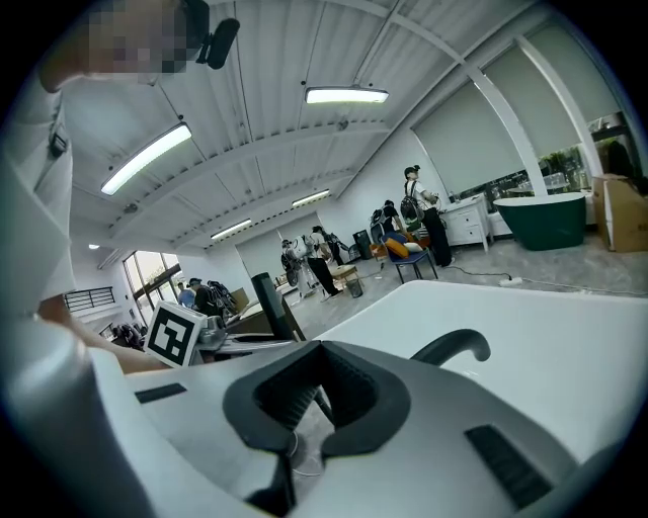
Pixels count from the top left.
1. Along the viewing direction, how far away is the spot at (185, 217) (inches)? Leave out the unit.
94.3
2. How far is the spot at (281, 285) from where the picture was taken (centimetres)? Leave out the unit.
468.7
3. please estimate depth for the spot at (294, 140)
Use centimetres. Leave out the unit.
183.1
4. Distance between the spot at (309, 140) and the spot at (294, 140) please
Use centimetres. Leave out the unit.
25.5
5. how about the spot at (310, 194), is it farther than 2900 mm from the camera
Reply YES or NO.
YES.
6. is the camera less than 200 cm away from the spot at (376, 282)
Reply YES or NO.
NO.
